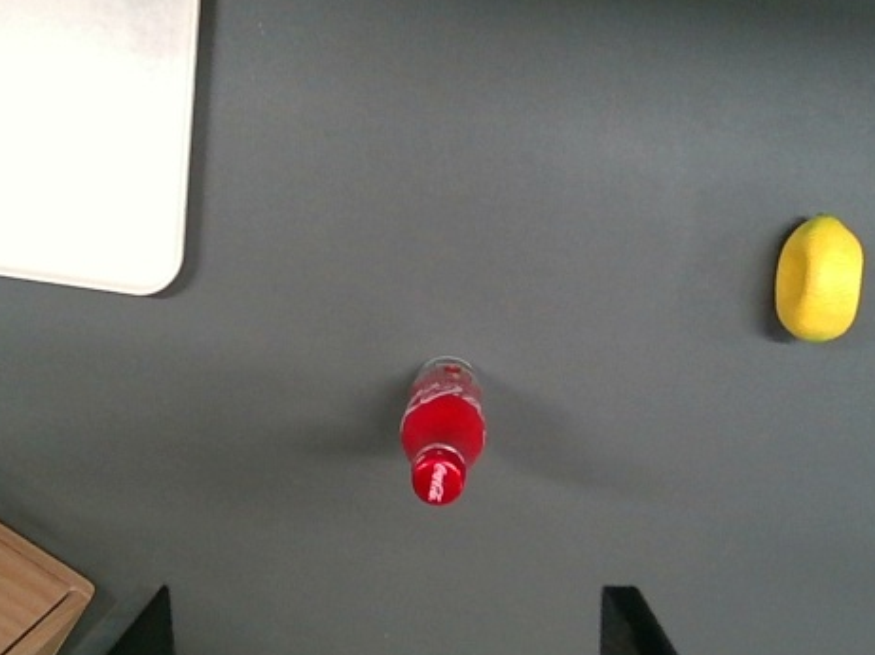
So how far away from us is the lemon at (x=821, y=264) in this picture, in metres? 0.482
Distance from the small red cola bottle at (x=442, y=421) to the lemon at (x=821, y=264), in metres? 0.277
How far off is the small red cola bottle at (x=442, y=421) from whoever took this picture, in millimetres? 425
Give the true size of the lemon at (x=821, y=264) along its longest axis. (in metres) 0.085
